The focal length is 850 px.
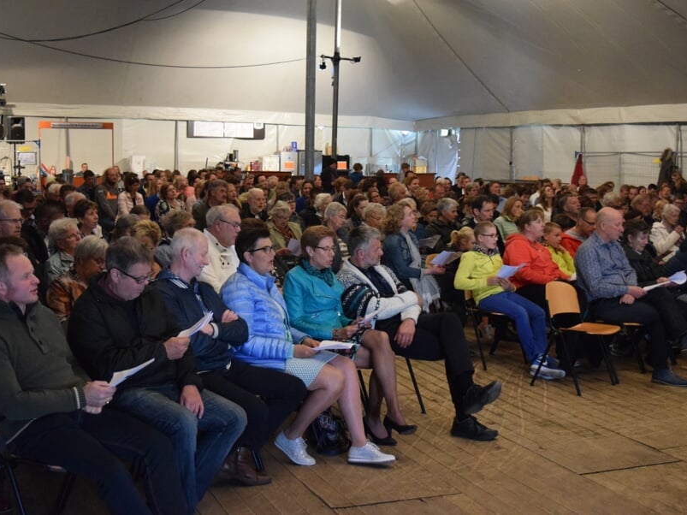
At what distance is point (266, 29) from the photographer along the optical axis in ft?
63.5

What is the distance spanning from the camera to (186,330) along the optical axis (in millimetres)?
3376

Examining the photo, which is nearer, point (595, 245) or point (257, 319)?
point (257, 319)

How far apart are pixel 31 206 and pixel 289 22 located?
41.9 ft

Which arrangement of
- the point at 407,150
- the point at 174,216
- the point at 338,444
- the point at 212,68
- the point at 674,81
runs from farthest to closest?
the point at 407,150 > the point at 212,68 > the point at 674,81 > the point at 174,216 > the point at 338,444

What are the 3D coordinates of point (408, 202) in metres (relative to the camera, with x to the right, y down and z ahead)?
(0.50, -0.42, 6.55)

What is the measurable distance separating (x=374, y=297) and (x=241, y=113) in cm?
1805

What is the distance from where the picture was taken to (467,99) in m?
20.6

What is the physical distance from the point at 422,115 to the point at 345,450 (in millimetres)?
19681

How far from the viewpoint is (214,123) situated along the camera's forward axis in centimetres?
2195

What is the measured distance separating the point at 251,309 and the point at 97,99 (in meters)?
17.7

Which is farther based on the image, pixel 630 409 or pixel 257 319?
pixel 630 409

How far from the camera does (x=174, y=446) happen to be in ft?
10.7

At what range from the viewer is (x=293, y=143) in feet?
74.5

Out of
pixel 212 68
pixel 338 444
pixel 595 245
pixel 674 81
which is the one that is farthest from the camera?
pixel 212 68

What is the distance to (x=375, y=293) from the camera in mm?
4686

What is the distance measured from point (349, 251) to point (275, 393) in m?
1.19

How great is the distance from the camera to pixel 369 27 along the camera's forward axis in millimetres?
19730

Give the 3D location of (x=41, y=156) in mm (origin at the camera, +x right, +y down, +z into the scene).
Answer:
(-7265, -2439, 20606)

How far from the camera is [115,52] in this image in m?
18.8

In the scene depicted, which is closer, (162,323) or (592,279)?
(162,323)

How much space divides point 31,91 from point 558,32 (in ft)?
38.4

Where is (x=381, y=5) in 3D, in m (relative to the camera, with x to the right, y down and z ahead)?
(0.84, -5.63, 19.09)
